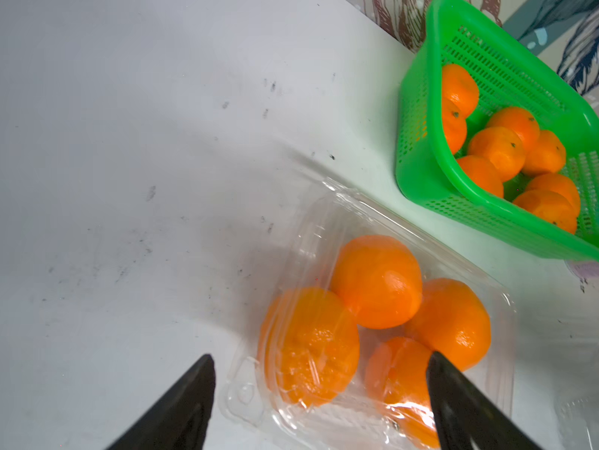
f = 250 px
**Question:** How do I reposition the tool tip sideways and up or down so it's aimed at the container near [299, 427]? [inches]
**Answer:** 0.6 inches left, 5.5 inches down

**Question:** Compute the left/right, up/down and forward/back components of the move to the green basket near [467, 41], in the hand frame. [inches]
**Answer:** 8.0 inches right, 5.4 inches up, 13.8 inches forward

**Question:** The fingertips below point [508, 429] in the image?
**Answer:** no

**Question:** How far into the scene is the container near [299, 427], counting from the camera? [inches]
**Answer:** 7.9 inches

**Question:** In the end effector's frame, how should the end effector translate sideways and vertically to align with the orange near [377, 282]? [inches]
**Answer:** 1.7 inches right, 1.4 inches down

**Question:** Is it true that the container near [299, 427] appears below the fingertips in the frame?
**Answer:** yes

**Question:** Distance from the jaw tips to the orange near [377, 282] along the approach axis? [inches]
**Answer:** 3.4 inches

